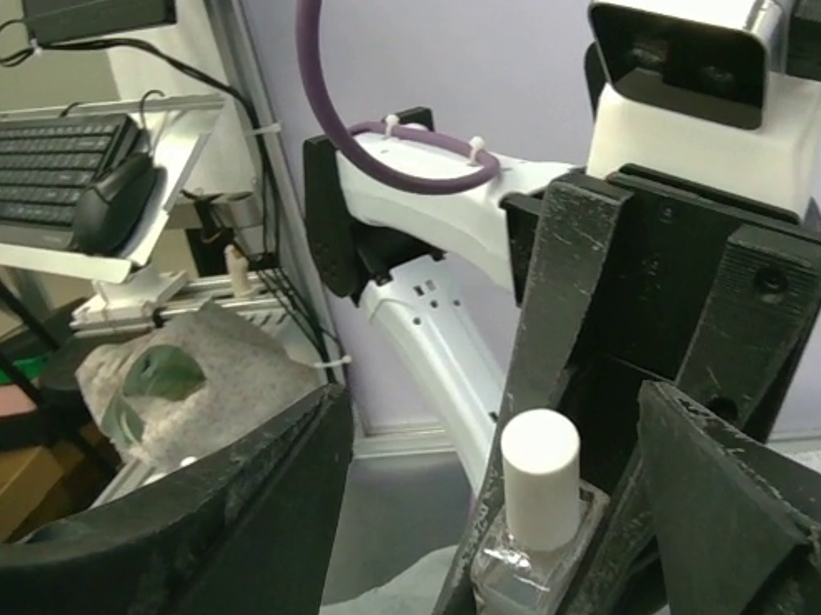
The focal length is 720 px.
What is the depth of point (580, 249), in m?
0.183
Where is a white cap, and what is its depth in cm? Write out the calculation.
Position in the image: (535, 440)
Edge pixels: (504, 480), (577, 478)
Span in pixels = √((577 - 504)² + (480 - 478)²) = 73 px
True span ≈ 1.4 cm
Depth = focal length × true span / span in pixels = 720 × 1.4 / 73 = 13.8 cm
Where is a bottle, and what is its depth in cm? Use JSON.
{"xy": [532, 552], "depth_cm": 15.9}
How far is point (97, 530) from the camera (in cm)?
7.4
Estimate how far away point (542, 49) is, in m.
0.653
